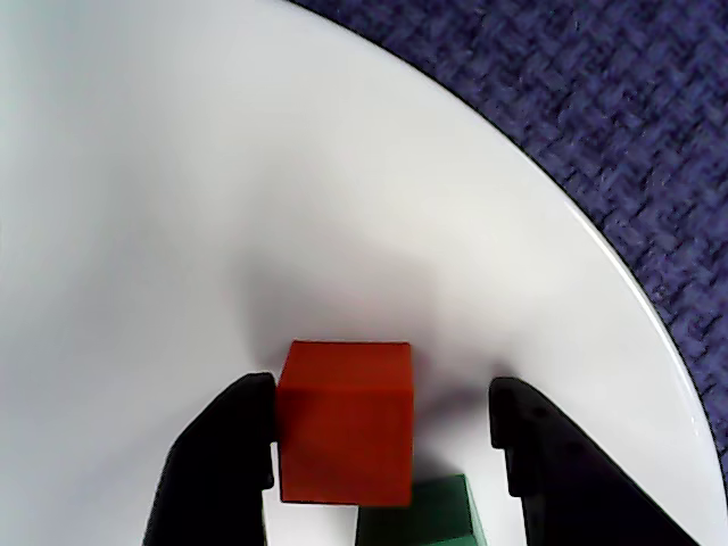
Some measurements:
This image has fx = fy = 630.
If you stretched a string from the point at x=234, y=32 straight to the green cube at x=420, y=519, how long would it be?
90mm

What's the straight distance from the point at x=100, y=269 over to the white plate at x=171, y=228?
18mm

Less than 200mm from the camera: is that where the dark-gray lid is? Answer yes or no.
dark-gray lid not found

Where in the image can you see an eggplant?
not in the image

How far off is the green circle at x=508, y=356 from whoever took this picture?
green circle not visible

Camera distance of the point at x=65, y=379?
109mm

